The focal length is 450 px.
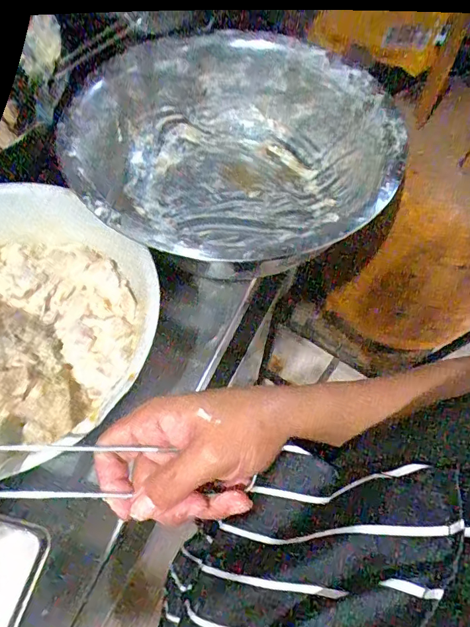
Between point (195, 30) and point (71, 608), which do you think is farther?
point (195, 30)

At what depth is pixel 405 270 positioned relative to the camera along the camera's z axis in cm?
41.6

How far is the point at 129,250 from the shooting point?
409mm

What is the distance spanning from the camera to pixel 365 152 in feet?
1.719

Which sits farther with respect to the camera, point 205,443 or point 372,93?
point 372,93

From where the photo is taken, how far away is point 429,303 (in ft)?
1.390

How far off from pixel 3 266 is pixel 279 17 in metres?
0.436

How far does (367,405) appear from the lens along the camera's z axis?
30.2 centimetres

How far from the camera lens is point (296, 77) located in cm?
58.4

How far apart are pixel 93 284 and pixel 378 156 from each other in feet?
1.080

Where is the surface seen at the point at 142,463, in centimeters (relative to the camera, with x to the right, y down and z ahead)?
(-5.5, 8.9, 26.8)

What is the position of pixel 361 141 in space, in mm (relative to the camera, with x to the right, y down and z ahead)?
(149, -202, 534)

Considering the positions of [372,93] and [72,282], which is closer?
[72,282]

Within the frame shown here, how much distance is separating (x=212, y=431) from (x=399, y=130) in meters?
0.380

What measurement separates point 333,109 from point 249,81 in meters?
0.120

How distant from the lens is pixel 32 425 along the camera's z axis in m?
0.395

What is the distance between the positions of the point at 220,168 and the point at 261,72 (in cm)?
13.6

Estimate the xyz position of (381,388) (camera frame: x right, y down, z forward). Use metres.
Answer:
(0.102, 0.052, 0.315)

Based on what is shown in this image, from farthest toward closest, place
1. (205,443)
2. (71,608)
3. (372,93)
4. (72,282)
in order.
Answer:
1. (372,93)
2. (72,282)
3. (71,608)
4. (205,443)

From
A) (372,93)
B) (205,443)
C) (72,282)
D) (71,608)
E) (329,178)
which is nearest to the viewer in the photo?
(205,443)

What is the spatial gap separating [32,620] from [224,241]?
0.392m

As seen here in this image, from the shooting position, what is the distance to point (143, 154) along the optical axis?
583 millimetres

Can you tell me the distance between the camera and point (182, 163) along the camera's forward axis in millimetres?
594
